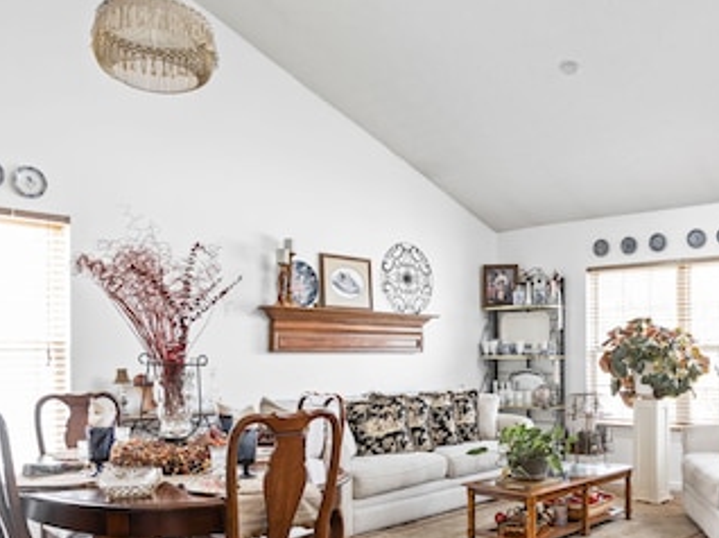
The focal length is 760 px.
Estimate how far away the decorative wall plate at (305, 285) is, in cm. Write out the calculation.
Opposite edges: (306, 260), (304, 306)
Actual size ≈ 34.8 cm
Size in pixels = √((306 - 304)² + (306 - 260)²) = 46 px
Distance from the camera = focal length · actual size / size in pixels = 760 · 34.8 / 46 = 575.0 cm
